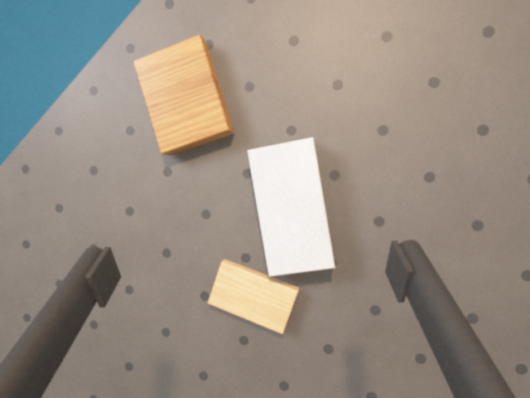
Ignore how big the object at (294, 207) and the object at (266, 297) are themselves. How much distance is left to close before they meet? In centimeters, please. ~0.6 centimeters
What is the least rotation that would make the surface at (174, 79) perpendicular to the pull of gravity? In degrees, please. ~0 deg
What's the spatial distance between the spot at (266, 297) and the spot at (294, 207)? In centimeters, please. ~7.4 centimeters
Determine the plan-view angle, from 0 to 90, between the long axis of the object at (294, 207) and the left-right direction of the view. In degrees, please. ~80 deg
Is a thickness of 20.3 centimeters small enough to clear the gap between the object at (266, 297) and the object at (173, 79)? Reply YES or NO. NO
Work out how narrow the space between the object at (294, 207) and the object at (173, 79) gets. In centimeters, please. ~2.2 centimeters
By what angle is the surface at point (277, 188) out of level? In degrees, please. ~0 deg
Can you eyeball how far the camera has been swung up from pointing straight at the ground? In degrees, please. ~9 deg
